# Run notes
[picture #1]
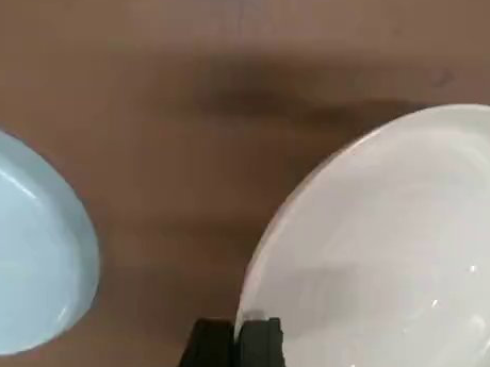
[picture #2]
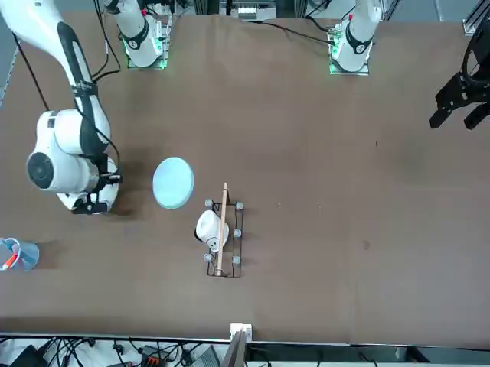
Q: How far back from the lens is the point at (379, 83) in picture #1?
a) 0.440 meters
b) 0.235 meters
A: b)
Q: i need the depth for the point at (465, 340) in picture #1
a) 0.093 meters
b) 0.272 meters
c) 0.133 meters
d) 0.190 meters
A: d)
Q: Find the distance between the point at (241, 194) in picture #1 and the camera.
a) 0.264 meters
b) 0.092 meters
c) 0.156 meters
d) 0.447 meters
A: a)
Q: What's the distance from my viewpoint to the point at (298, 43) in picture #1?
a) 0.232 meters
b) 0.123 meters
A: a)
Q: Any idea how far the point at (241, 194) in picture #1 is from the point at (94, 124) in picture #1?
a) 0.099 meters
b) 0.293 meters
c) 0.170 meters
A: a)
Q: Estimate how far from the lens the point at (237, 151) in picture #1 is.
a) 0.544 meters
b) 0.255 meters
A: b)
